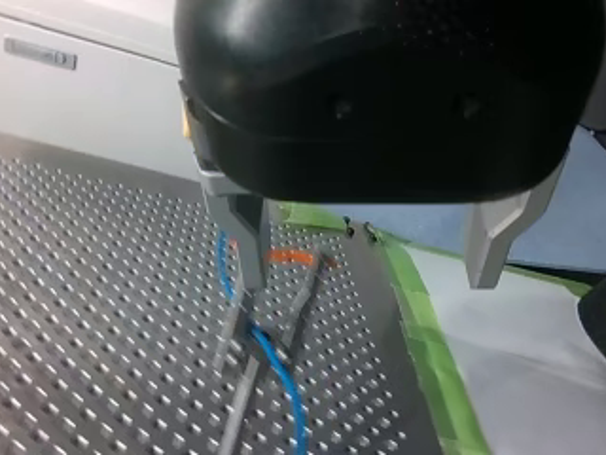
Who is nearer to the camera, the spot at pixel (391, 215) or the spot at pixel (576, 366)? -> The spot at pixel (576, 366).
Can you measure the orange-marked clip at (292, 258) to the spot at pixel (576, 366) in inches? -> 12.4 in.
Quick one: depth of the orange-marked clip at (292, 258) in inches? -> 22.7 in.
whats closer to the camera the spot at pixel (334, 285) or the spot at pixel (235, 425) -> The spot at pixel (235, 425).
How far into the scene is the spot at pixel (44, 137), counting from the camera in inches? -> 43.2 in.
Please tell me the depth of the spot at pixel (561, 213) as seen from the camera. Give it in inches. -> 34.7 in.
